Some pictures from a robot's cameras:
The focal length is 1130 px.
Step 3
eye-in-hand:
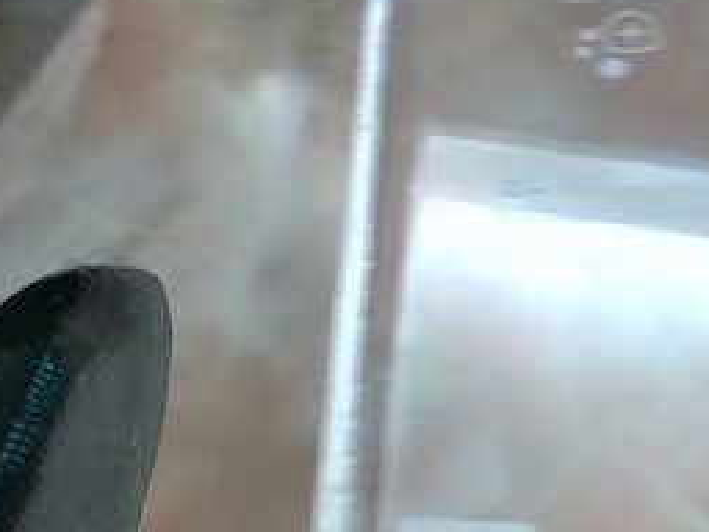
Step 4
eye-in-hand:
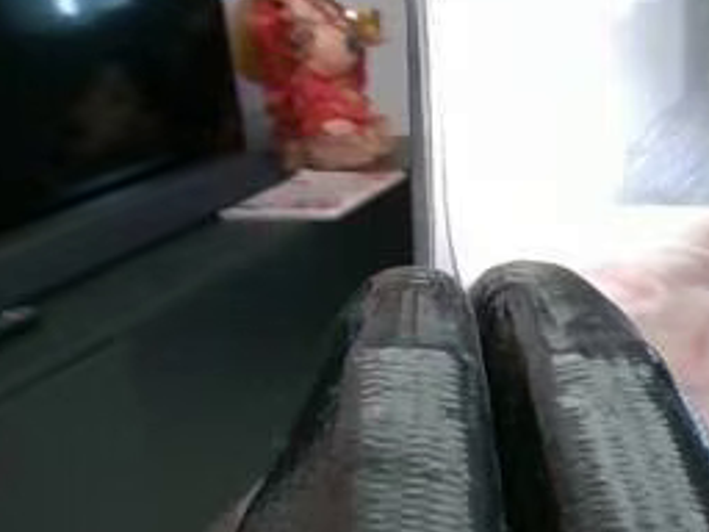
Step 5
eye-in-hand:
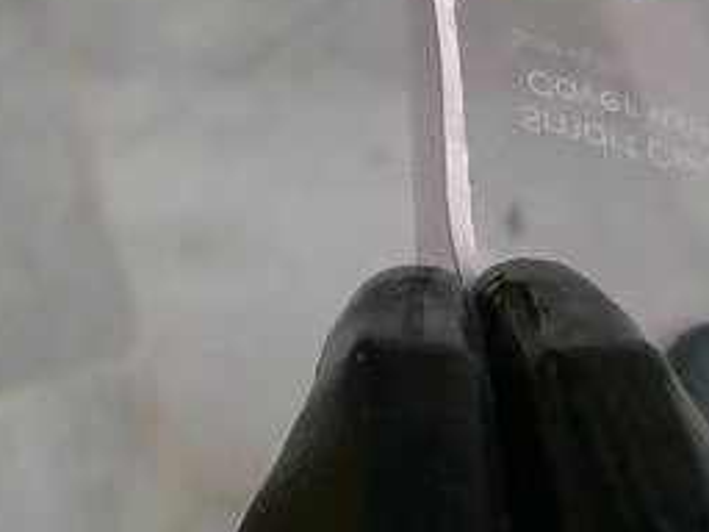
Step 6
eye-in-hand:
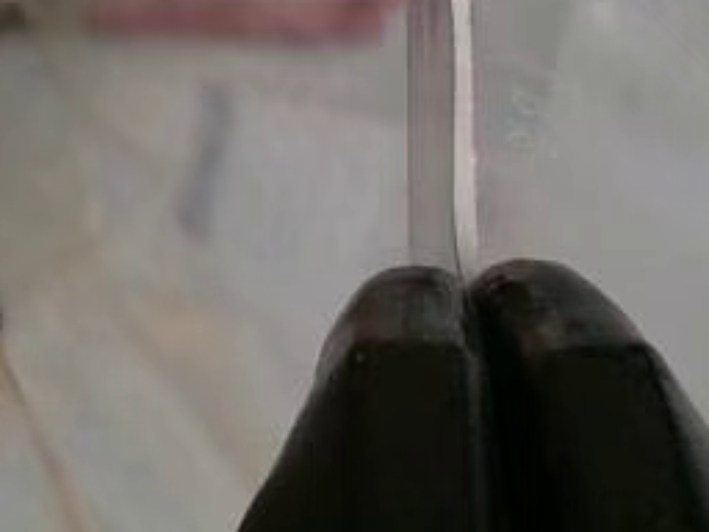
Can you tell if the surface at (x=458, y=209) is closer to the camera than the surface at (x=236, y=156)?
yes

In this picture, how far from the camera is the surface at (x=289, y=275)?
67.5 cm

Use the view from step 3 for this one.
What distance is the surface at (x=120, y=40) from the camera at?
23.2 cm

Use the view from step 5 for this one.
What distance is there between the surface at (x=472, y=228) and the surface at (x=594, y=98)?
4.7 cm

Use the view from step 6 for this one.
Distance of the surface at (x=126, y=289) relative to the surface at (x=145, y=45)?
15.3 cm

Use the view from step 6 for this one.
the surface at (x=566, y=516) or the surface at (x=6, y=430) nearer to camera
the surface at (x=566, y=516)

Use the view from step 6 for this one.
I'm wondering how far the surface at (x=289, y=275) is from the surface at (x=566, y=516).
61.4 cm

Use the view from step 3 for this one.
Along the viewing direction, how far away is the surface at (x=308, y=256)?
18.9 cm

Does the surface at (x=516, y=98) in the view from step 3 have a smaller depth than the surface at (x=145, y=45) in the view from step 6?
yes

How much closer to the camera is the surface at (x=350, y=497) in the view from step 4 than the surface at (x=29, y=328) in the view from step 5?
62.4 cm

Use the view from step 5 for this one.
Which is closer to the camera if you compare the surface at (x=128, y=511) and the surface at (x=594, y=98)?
the surface at (x=594, y=98)

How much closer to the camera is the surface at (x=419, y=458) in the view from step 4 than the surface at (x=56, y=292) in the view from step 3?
2.9 cm

